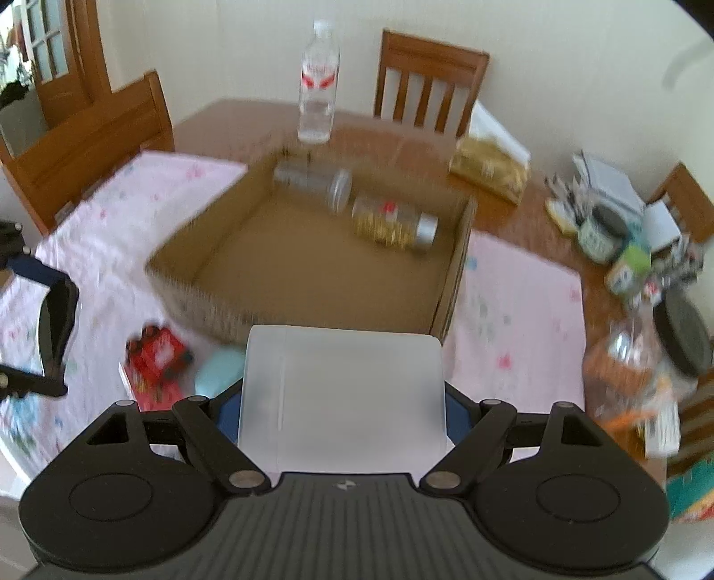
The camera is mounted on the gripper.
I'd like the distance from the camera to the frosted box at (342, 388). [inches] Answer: About 4.5 inches
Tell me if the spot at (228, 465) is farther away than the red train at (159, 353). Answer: No
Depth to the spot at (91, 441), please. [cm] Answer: About 6.0 centimetres
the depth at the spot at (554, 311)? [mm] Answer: About 351 millimetres
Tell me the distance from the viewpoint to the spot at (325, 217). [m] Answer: About 0.392 metres
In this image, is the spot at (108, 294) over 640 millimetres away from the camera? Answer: No
